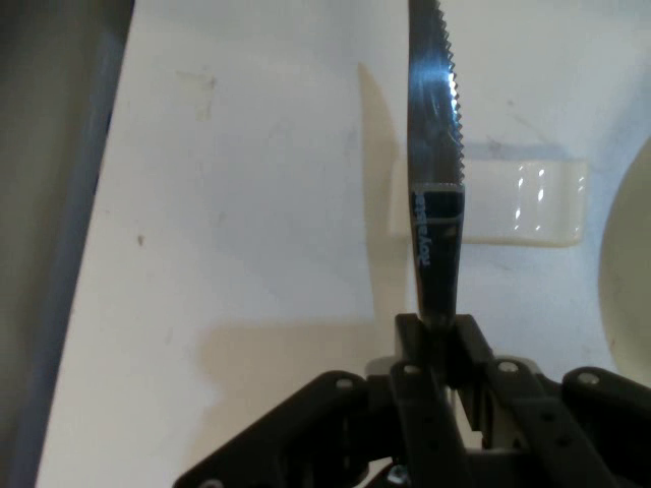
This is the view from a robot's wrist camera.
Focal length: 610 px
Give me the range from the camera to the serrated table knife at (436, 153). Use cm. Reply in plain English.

The distance from the camera to the serrated table knife at (436, 153) is 15.6 cm.

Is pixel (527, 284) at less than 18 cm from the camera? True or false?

False.

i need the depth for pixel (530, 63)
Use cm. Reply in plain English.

Relative to the camera, pixel (530, 63) sits at a depth of 25.7 cm.

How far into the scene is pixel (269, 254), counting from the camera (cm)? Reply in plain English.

The range from the camera to pixel (269, 254) is 27.4 cm.

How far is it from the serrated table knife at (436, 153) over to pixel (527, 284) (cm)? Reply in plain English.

From the serrated table knife at (436, 153) to pixel (527, 284) it is 11.8 cm.

